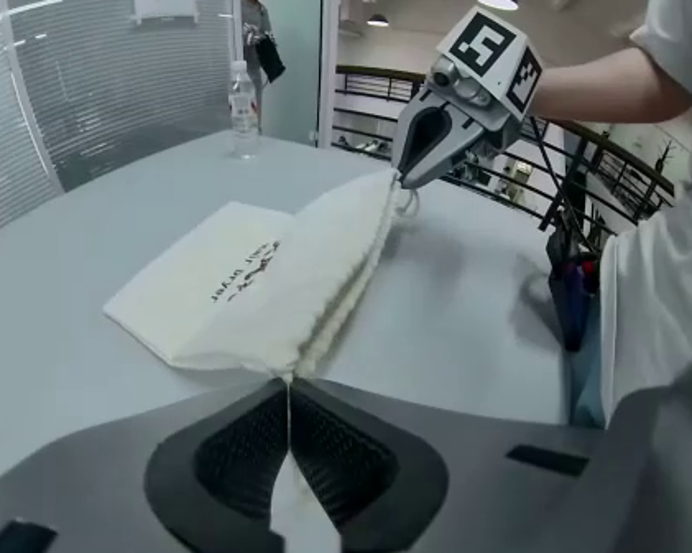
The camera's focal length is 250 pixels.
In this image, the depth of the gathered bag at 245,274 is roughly 0.26 m.
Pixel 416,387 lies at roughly 0.21 m from the camera.
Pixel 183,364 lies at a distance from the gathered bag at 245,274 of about 0.12 m.
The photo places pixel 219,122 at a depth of 1.14 m.
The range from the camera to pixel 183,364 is 0.18 m.
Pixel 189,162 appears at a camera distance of 0.49 m.
